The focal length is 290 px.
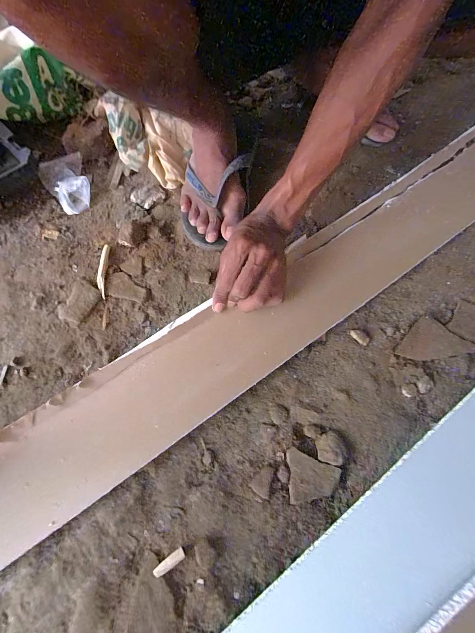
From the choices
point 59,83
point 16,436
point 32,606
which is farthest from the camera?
point 59,83

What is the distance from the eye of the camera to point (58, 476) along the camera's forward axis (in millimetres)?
280

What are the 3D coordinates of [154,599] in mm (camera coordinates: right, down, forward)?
(-69, 238, 243)

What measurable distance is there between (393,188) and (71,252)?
50.2cm

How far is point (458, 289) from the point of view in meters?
0.386

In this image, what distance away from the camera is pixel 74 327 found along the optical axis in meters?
0.376

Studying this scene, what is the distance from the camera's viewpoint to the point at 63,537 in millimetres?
265

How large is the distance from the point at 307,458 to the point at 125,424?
0.641ft

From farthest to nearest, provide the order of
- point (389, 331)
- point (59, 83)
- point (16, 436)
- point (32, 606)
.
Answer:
point (59, 83), point (389, 331), point (16, 436), point (32, 606)

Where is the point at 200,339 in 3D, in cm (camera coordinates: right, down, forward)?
(-4.5, 2.7, 34.7)

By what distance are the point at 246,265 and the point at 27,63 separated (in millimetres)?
494

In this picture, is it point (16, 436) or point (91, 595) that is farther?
point (16, 436)

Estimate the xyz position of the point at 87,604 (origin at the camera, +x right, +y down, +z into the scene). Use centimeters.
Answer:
(-12.3, 23.7, 23.7)

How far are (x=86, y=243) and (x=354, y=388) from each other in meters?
0.431

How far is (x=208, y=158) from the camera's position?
429 mm

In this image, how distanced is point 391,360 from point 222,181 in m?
0.331

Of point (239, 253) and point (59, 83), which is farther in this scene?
point (59, 83)

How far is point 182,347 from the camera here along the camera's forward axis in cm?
34.0

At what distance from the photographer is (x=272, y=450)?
1.017ft

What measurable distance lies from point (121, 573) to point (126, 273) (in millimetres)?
337

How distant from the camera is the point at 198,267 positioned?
0.425 m

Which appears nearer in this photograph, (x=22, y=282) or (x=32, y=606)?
(x=32, y=606)

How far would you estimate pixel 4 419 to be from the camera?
318 millimetres
